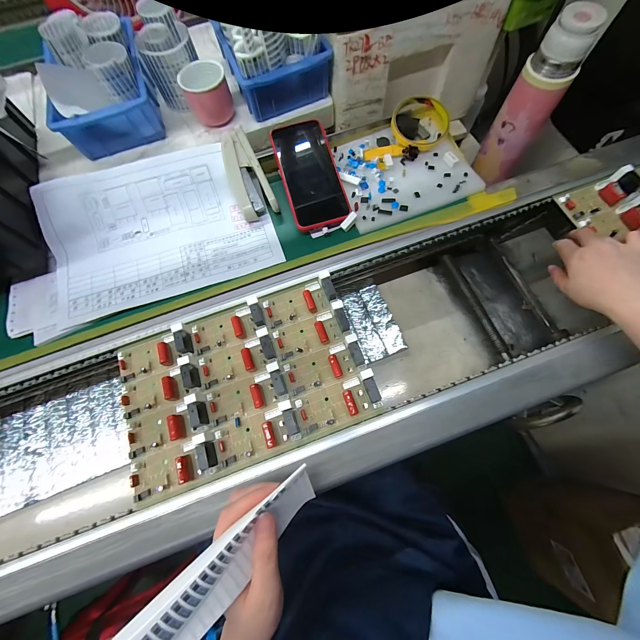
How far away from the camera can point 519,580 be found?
629 millimetres

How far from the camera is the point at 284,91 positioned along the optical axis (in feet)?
1.276

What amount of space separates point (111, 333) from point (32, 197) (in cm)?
20.6

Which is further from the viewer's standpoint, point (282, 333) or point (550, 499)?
point (550, 499)

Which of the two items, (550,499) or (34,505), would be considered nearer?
(34,505)

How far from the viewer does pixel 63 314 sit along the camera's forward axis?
350 millimetres

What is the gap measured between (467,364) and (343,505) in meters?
0.290

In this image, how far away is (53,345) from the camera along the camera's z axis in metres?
0.344

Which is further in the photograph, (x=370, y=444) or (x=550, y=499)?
(x=550, y=499)

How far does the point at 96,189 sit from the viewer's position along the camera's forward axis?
380 millimetres

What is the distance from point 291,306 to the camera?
365 mm

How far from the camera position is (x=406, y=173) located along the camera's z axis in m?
0.402

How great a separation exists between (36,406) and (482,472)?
920 mm

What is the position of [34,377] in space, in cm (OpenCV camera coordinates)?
(-35.0, 7.0, 34.3)

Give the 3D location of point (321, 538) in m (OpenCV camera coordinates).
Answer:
(0.002, 0.313, 0.401)

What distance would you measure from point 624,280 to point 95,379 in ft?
2.283

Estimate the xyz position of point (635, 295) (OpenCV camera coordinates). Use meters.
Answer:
(0.306, -0.024, 0.271)

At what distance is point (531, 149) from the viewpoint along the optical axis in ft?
1.763

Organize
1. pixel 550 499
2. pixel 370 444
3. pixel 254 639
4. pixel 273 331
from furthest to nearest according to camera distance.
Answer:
pixel 550 499, pixel 273 331, pixel 370 444, pixel 254 639

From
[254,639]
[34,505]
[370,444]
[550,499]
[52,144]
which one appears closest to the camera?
[254,639]

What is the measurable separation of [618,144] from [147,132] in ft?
2.246

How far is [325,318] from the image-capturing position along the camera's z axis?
35.2 centimetres

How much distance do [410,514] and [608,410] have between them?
0.538 metres
